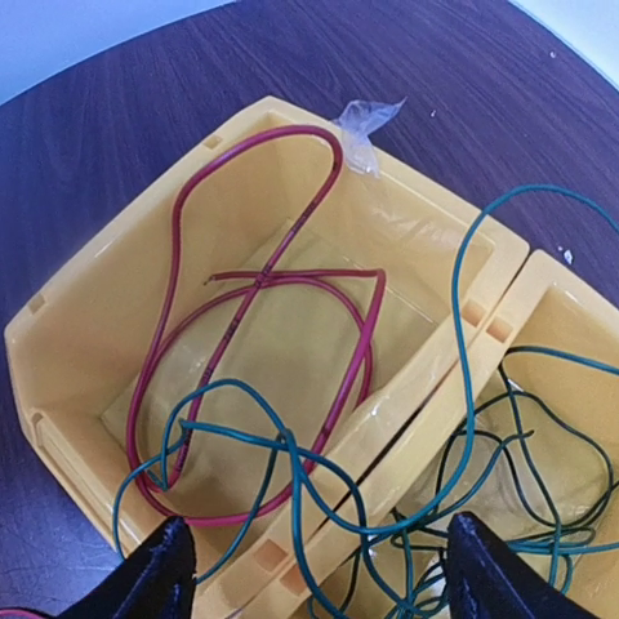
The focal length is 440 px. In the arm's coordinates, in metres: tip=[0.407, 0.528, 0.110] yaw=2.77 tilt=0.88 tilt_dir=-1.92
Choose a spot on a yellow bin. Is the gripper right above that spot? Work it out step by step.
Yellow bin: pixel (79, 338)
Going straight down, the gripper lands at: (321, 538)
Gap right in the picture ≈ -0.094 m
Gap up in the picture ≈ 0.067 m
Picture right, in the arm's axes = (cos(yaw), sin(yaw)) = (cos(2.77), sin(2.77)) = (-0.932, 0.363)
Picture up, in the arm's axes = (-sin(yaw), cos(yaw)) = (-0.363, -0.932)
Move = gap right × picture right + gap up × picture up = -0.094 × (-0.932, 0.363) + 0.067 × (-0.363, -0.932) = (0.063, -0.097) m
Target = tip + move = (0.407, 0.528) + (0.063, -0.097) = (0.470, 0.431) m
Distance to move = √(0.063² + (-0.097)²) = 0.116 m
Lined up (within 0.02 m)? 0.116 ≥ 0.02, so no
